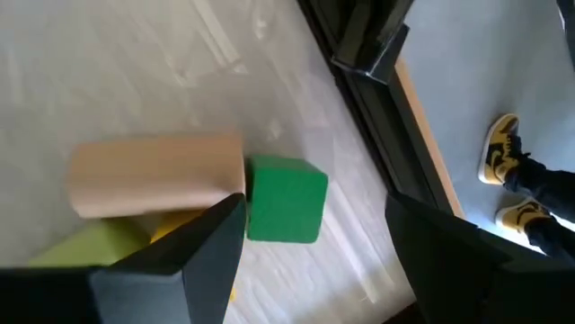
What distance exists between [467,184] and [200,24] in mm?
194

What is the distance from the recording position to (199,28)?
12.8cm

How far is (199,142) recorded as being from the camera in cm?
11.7

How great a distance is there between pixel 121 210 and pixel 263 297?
8.9 centimetres

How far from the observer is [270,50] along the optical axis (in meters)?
0.14

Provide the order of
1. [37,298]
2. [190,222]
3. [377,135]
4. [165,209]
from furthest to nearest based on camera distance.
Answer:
[377,135], [165,209], [190,222], [37,298]

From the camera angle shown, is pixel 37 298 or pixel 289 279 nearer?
pixel 37 298

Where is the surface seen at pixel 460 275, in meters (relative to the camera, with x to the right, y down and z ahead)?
(0.040, 0.026, 0.067)

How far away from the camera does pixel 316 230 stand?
12.2cm

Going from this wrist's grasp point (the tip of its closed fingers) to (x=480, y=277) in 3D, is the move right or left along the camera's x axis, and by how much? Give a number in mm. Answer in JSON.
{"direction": "right", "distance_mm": 30}

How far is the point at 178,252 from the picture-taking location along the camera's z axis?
6.5 cm

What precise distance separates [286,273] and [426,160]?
0.306 ft

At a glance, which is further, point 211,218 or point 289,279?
point 289,279

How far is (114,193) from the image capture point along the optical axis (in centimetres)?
10.7

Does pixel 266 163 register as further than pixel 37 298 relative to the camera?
Yes

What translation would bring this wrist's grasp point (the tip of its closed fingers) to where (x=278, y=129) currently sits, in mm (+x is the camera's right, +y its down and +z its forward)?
(-14, -34, 33)

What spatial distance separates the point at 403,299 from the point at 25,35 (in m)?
0.23

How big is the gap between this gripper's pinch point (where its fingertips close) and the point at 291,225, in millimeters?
15

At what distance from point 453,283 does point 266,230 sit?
68mm

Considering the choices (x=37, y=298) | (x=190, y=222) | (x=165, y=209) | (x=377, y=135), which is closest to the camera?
(x=37, y=298)

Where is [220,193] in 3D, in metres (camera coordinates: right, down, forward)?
(-0.026, 0.013, 0.115)

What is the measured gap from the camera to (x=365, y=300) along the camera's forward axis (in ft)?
0.56

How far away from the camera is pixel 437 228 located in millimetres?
75

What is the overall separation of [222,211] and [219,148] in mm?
35

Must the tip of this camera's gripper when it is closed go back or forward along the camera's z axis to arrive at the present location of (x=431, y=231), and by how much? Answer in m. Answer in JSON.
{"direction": "back", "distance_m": 0.032}

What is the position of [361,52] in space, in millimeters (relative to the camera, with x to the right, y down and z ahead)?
(32, -45, 122)

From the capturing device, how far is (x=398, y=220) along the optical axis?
0.10 m
